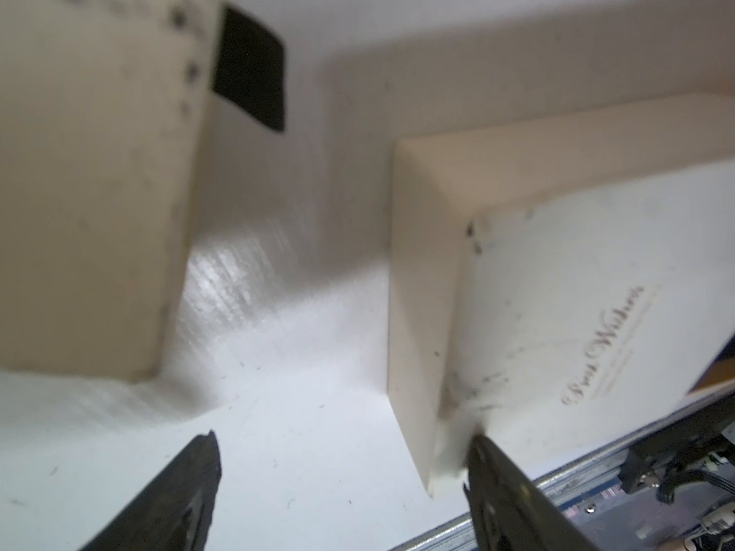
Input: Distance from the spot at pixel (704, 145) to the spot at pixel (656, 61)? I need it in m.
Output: Around 0.026 metres.
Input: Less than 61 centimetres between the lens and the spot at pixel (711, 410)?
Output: Yes.
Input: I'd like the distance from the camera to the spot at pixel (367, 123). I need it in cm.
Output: Estimated at 6.7 centimetres.
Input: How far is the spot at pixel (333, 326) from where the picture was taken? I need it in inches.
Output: Roughly 3.8 inches from the viewpoint.
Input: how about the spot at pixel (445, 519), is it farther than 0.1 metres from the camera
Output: Yes.
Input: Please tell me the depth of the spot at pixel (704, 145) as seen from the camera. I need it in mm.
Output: The camera is 70 millimetres from the spot at pixel (704, 145).
